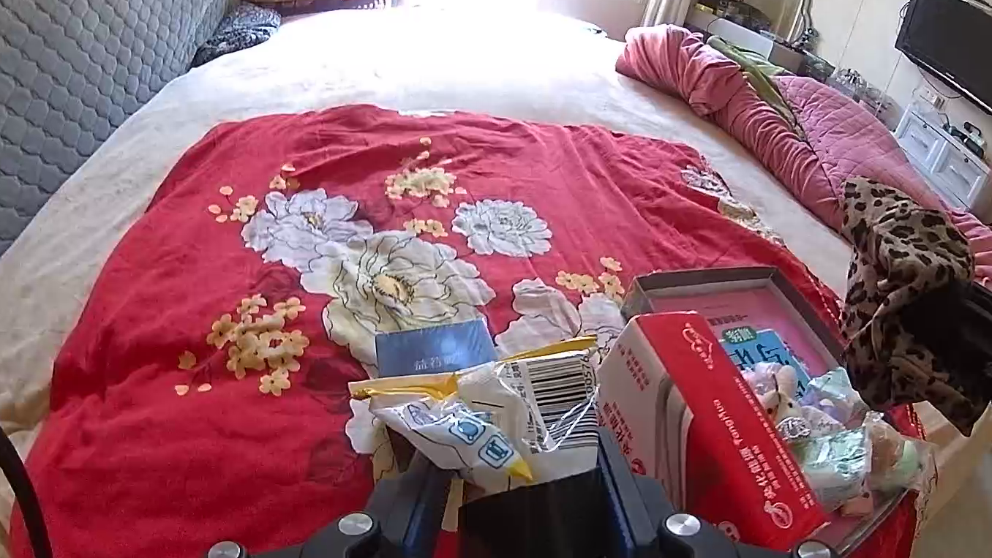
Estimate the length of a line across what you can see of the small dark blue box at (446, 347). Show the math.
True size ≈ 7.4 cm
Edge pixels: (377, 359), (493, 340)
Size in pixels = √((493 - 377)² + (359 - 340)²) = 118 px
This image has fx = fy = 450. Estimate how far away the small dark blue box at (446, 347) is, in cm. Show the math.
Depth = focal length · true size / size in pixels = 450 · 7.4 / 118 = 28.2 cm
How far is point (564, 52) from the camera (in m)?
1.192
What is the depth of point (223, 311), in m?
0.322
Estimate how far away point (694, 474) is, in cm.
23.0
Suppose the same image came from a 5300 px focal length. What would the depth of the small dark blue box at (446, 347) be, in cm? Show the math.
Depth = focal length · true size / size in pixels = 5300 · 7.4 / 118 = 332.4 cm
